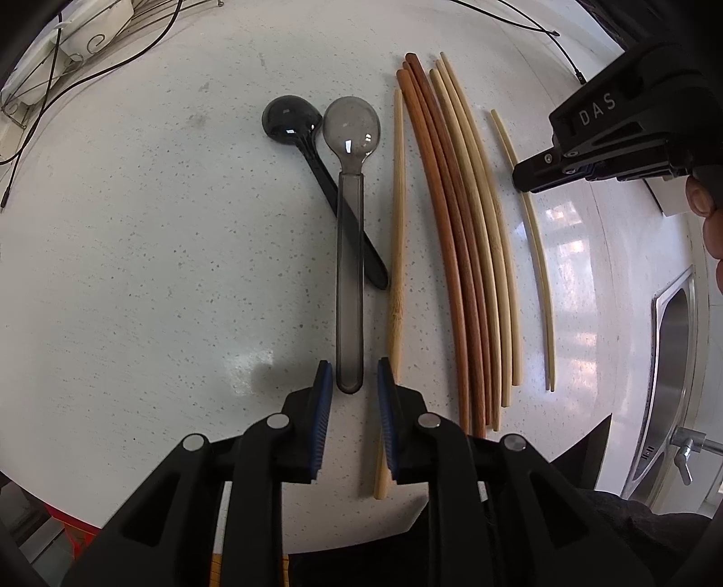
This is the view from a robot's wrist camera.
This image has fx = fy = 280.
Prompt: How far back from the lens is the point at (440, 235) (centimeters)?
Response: Somewhere near 13.8 centimeters.

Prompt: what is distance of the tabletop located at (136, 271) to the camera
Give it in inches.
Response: Its depth is about 4.6 inches.

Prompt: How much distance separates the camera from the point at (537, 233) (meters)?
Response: Around 0.148 meters.

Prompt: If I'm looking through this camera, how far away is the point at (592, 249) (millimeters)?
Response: Roughly 160 millimeters from the viewpoint.

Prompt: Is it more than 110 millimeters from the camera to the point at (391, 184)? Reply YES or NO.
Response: YES

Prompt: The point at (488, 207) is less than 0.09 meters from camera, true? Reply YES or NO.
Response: NO

